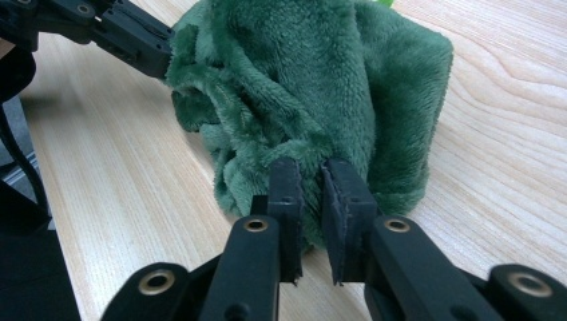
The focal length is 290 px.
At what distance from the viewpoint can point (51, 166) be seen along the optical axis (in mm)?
198

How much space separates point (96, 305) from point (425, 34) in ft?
0.625

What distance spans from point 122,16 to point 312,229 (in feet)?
0.488

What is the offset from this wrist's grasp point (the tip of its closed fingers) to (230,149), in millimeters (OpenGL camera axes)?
(-33, 14, -21)

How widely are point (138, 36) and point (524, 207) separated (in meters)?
0.200

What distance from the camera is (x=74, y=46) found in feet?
0.896

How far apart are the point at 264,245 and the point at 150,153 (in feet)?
0.482

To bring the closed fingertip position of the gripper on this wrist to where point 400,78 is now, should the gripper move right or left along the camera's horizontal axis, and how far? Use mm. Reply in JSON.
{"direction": "right", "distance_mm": 36}

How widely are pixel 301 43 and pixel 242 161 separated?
52mm

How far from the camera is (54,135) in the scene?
8.45 inches

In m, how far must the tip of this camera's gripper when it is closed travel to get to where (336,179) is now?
0.029

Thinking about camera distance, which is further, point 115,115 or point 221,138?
point 115,115

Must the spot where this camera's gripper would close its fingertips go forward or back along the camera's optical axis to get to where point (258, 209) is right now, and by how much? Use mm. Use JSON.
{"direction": "back", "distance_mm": 30}

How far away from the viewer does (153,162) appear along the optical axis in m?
0.180

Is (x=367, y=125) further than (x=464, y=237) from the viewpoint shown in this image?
No

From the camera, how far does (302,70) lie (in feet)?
0.340

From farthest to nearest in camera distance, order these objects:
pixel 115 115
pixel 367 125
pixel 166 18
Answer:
pixel 166 18, pixel 115 115, pixel 367 125

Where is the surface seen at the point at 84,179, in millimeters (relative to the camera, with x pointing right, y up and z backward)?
(-127, -12, -185)

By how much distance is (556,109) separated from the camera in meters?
0.139

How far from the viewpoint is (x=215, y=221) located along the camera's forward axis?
0.489ft

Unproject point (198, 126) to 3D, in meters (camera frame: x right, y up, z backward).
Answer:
(-0.047, 0.019, -0.162)

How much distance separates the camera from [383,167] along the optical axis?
0.112m

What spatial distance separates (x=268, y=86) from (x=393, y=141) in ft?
0.163

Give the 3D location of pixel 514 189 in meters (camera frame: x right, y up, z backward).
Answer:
(0.101, -0.012, -0.126)

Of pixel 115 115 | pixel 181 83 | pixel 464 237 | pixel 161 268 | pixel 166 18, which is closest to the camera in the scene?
pixel 161 268

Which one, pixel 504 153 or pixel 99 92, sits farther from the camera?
pixel 99 92

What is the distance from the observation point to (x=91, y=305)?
141 mm
